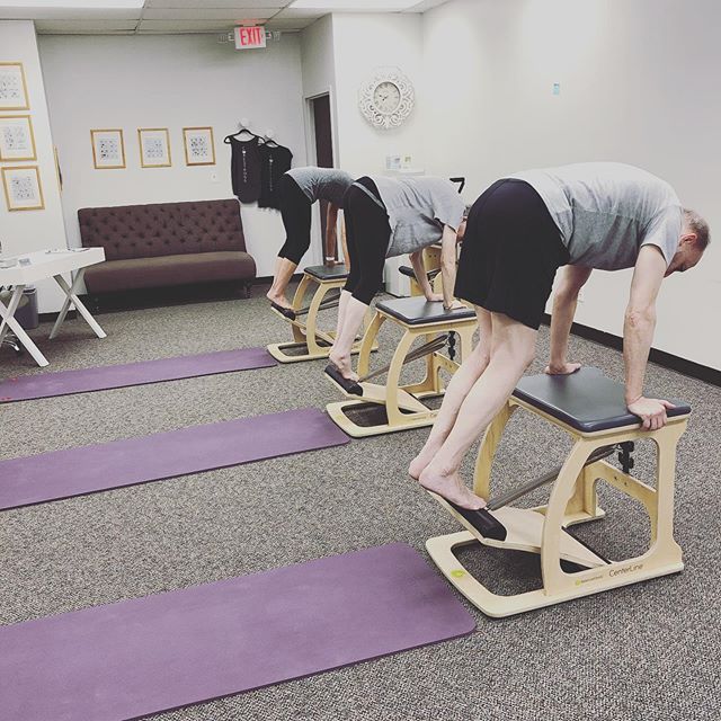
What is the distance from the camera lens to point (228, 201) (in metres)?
7.46

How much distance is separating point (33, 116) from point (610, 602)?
6030mm

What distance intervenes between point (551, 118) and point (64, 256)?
3.54m

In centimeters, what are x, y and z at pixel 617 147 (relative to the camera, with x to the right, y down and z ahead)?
(157, -130, 456)

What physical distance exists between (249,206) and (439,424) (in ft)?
19.0

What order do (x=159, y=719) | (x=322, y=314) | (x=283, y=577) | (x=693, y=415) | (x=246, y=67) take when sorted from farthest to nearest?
(x=246, y=67)
(x=322, y=314)
(x=693, y=415)
(x=283, y=577)
(x=159, y=719)

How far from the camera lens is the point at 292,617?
214 centimetres

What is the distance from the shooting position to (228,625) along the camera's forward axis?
212 centimetres

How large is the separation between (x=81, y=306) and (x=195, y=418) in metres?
2.32

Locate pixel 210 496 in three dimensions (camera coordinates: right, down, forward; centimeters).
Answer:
(-60, 54, 296)

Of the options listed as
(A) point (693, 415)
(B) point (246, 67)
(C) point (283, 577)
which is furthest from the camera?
(B) point (246, 67)

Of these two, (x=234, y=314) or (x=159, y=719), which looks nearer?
(x=159, y=719)

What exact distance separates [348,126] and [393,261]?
1.26m

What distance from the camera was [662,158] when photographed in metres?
4.23

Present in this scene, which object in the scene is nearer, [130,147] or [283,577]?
[283,577]

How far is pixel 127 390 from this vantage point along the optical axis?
439 centimetres

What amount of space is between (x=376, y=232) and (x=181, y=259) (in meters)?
3.79

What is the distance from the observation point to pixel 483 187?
6.04 metres

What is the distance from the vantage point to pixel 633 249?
7.10ft

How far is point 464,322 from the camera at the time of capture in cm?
344

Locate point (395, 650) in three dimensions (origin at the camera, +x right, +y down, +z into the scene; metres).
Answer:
(0.09, 0.77, 1.98)

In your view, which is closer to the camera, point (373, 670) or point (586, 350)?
point (373, 670)

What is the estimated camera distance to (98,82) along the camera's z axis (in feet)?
22.8
